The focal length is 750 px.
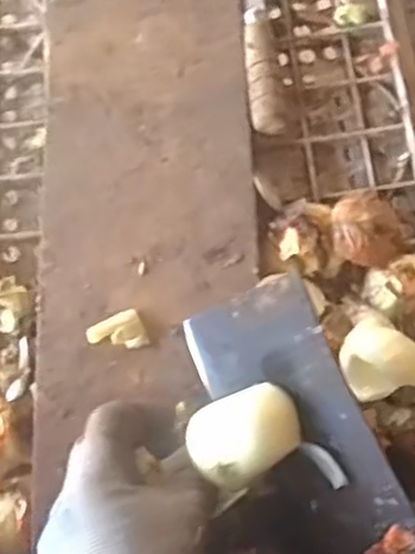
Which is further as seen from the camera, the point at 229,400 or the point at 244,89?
the point at 244,89

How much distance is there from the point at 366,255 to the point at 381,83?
0.129m

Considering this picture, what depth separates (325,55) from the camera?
0.524 meters

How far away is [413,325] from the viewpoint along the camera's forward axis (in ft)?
1.469

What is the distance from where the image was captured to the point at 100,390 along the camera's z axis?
439 millimetres

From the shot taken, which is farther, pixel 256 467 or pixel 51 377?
pixel 51 377

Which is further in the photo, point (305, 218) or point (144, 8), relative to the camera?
point (144, 8)

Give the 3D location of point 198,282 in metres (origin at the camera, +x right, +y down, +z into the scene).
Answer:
(-0.005, 0.004, 0.453)

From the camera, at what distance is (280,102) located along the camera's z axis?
0.505m

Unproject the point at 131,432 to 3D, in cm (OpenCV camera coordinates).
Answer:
(-3.5, 7.3, 35.4)

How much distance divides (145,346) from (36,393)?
0.227 ft

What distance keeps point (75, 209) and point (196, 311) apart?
99 millimetres

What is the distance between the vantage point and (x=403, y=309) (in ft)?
1.473

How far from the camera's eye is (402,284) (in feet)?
1.490

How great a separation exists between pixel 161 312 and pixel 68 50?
206mm

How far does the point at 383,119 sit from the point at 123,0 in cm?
20.5

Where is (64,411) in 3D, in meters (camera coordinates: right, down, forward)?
(-0.081, 0.077, 0.438)

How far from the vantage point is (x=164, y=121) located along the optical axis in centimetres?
48.9

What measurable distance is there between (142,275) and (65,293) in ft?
0.157

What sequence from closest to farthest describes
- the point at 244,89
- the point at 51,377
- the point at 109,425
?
the point at 109,425 → the point at 51,377 → the point at 244,89

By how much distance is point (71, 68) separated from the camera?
518mm

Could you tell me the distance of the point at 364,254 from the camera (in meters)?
0.466

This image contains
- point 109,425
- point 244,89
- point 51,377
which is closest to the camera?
point 109,425
